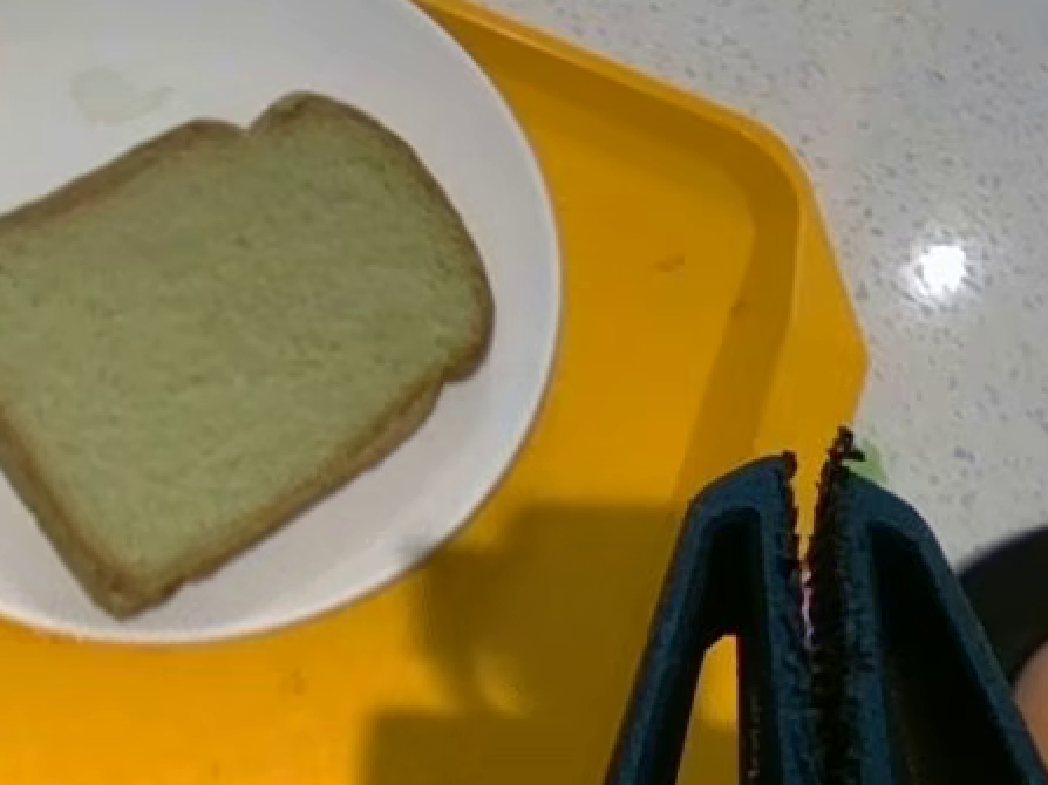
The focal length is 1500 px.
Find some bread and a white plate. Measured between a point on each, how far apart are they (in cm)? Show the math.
Bread: at (205, 326), depth ≈ 38.2 cm
White plate: at (99, 29), depth ≈ 39.9 cm
Offset in the image plane ≈ 8.9 cm
Depth offset = 39.9 − 38.2 = 1.7 cm
Distance = √(offset in the image plane² + depth offset²) = √(8.9² + 1.7²) = 9.1 cm
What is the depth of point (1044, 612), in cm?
42.8
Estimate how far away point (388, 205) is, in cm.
39.8
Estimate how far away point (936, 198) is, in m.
0.466
